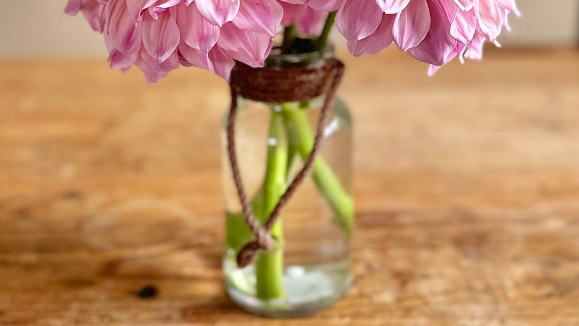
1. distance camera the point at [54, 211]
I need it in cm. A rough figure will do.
79 centimetres.
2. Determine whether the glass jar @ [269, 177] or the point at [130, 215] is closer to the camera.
The glass jar @ [269, 177].
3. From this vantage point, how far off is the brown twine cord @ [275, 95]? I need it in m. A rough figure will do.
0.65 metres.
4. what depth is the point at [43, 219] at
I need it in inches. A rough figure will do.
31 inches.
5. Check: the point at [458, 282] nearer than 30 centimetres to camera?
Nope.
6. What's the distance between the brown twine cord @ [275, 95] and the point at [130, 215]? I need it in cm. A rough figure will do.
18 centimetres.
